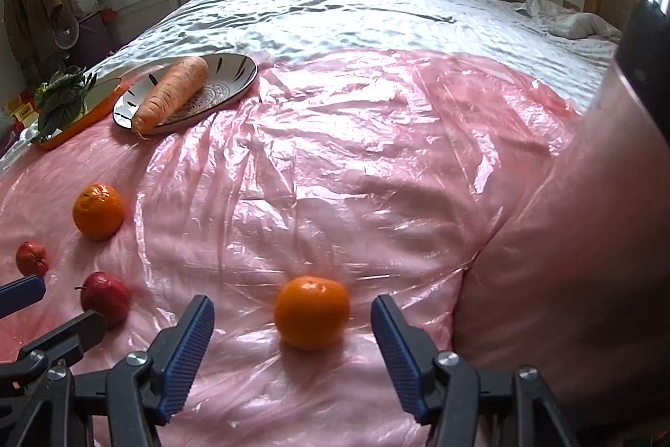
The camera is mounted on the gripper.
How wide is the small round orange tangerine, so I know how far to open the claw, in centimetres?
=> 3.7
Estimate the distance between the camera and the small round orange tangerine. (Unit: centimetres)
=> 13.2
